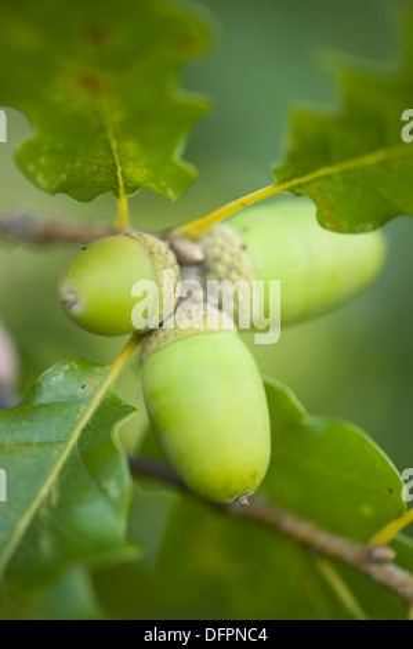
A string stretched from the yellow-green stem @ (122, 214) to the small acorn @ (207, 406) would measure 0.03 m.
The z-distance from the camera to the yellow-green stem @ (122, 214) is 0.18 m.
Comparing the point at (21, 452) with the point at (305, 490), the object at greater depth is the point at (305, 490).
